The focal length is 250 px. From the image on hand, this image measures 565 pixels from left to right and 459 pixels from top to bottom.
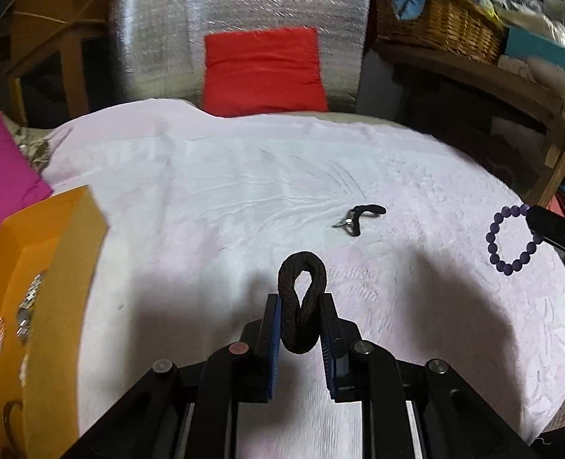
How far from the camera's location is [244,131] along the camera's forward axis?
1.555 feet

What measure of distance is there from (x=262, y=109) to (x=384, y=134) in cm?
38.1

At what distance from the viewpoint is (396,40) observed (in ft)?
1.798

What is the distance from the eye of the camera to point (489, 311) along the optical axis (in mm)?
172

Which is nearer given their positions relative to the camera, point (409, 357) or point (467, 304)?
point (409, 357)

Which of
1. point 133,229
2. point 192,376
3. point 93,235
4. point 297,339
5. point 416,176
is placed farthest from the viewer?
point 416,176

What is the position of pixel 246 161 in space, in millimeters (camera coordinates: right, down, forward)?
(-55, -103, 366)

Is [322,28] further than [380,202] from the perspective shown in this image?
Yes

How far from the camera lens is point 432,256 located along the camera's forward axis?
0.228 meters

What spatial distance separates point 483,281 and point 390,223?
130mm

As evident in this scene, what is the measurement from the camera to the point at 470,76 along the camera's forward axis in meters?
0.390

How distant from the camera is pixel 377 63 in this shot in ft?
2.679

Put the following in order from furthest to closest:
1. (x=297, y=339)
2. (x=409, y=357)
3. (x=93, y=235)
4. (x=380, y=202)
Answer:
1. (x=380, y=202)
2. (x=93, y=235)
3. (x=409, y=357)
4. (x=297, y=339)

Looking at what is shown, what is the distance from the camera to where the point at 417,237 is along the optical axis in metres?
0.248

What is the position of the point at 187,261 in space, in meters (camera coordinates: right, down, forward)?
(-0.089, 0.029, 0.219)

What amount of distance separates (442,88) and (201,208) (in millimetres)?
1069

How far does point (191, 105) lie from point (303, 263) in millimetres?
612

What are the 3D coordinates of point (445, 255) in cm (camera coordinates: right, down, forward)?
(17.8, 2.7, 23.0)

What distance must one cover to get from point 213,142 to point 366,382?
1.481 feet

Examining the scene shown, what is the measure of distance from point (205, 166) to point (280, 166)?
116 mm

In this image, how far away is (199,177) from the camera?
33.3 cm

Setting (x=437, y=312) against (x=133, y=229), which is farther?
(x=133, y=229)

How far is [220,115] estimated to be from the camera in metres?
0.671
